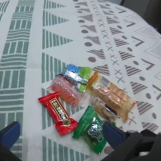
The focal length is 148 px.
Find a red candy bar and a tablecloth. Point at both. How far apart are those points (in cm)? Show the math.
Red candy bar: pixel (58, 113), depth ≈ 22.4 cm
Tablecloth: pixel (28, 39), depth ≈ 31.5 cm
Gap across the image ≈ 16.4 cm
Depth gap = 31.5 - 22.4 = 9.1 cm
Distance = √(gap across the image² + depth gap²) = √(16.4² + 9.1²) = 18.8 cm
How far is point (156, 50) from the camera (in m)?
0.366
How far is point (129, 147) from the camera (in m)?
0.074
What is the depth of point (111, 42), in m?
0.359
